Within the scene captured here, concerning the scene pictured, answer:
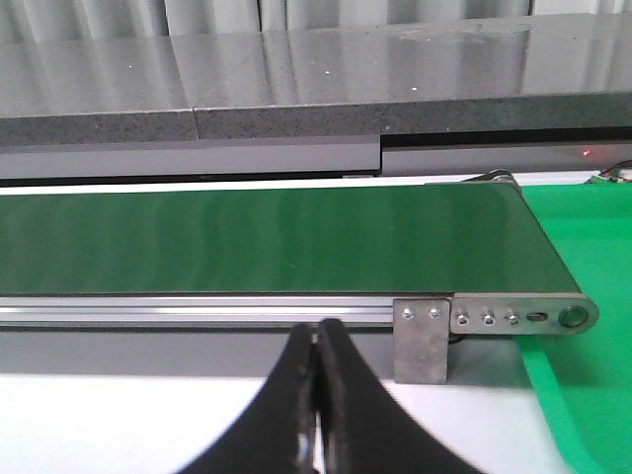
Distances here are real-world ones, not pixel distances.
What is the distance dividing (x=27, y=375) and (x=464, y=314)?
1.005 feet

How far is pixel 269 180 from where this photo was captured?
0.631 metres

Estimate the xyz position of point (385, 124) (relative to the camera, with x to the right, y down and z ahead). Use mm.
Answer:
(84, -116, 562)

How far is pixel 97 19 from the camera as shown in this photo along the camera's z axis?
3.862ft

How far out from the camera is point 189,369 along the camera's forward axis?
0.347 metres

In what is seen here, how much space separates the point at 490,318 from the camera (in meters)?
0.286

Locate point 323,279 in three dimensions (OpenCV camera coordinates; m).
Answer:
(0.007, 0.035, 0.310)

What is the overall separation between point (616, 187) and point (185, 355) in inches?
16.64

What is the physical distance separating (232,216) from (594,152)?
1.445 ft

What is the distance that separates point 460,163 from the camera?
596 millimetres

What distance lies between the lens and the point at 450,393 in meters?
0.314

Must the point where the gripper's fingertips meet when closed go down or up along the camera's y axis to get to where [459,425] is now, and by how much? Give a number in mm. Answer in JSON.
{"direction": "down", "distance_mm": 87}

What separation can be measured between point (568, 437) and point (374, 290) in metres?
0.124

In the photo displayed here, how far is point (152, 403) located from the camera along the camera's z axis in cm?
32.2

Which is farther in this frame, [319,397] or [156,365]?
[156,365]

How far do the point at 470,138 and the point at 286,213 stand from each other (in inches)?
11.82

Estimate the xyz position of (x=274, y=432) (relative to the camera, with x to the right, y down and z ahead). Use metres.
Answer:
(-0.006, 0.030, 0.071)

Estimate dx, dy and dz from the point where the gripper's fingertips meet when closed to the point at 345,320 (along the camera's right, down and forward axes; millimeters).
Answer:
(17, 27, 187)

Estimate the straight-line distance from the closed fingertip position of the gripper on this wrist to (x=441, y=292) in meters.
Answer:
0.190

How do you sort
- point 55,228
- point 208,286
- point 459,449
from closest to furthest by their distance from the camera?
point 459,449 < point 208,286 < point 55,228

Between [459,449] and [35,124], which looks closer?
[459,449]

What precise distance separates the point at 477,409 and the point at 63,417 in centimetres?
26.3

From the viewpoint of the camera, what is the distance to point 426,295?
0.959 feet

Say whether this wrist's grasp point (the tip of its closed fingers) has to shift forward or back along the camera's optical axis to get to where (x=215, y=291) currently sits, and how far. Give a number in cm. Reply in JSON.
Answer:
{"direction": "forward", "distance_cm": 19.1}

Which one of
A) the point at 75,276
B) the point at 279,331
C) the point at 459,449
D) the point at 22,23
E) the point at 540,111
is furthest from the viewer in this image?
the point at 22,23

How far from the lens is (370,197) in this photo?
408mm

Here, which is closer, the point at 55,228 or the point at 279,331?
the point at 279,331
